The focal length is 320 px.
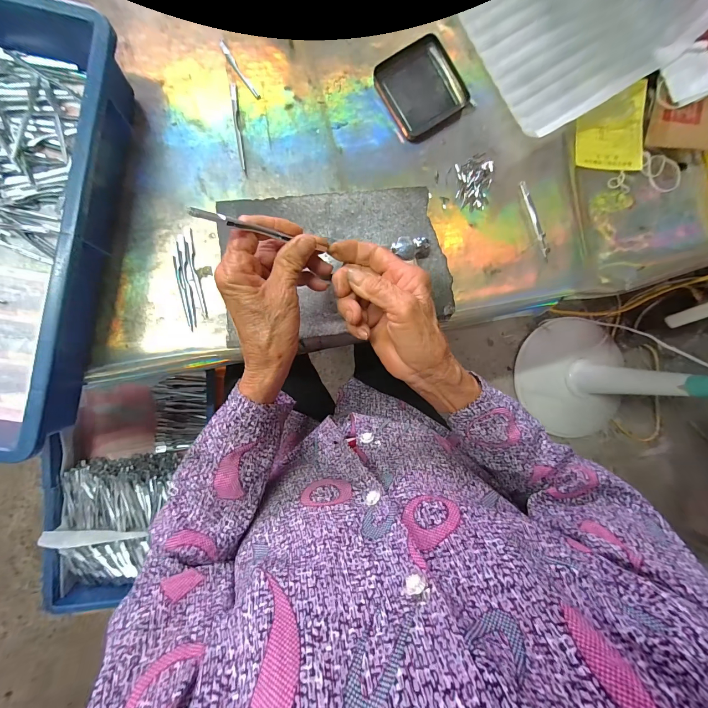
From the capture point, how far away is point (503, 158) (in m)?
0.431

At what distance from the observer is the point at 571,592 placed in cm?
17.7

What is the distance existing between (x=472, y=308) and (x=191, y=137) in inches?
16.24

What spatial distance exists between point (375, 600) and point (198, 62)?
1.896ft

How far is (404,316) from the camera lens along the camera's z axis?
225 mm

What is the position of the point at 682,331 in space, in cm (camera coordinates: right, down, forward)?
(104.9, -7.2, 100.7)

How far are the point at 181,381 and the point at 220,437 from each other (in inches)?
18.54

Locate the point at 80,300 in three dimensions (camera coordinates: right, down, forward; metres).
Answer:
(-0.276, -0.054, 0.319)

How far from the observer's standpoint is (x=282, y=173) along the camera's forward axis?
15.51 inches

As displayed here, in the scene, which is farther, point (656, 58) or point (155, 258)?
point (656, 58)

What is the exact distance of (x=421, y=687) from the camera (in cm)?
13.1

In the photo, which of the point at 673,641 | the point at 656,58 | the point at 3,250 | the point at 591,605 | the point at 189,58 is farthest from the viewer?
the point at 656,58

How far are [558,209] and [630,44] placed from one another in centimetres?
27.8

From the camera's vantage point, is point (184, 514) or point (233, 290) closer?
point (233, 290)

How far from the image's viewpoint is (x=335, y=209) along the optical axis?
34.2 centimetres

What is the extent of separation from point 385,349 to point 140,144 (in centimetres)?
39.5

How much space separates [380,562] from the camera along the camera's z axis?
7.68 inches

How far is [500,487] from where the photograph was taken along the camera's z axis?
0.304 meters

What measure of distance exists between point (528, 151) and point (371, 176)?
0.736ft

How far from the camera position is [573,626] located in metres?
0.150

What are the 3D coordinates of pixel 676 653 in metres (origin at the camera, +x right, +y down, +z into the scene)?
(0.140, 0.130, 0.137)

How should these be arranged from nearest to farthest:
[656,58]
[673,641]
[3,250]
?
[673,641]
[3,250]
[656,58]

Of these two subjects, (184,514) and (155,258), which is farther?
(155,258)
